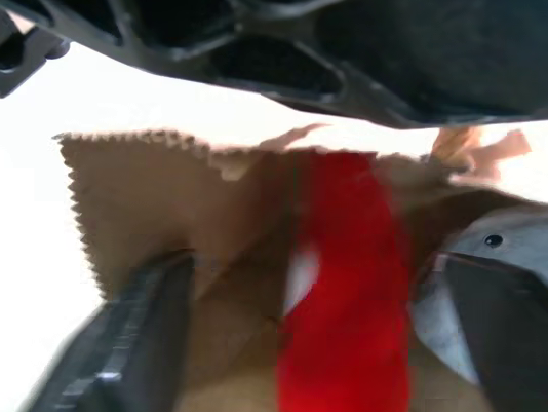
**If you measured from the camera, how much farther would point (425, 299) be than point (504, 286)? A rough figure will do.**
0.03m

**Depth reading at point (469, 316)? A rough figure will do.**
0.09m

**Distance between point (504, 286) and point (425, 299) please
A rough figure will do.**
0.03m

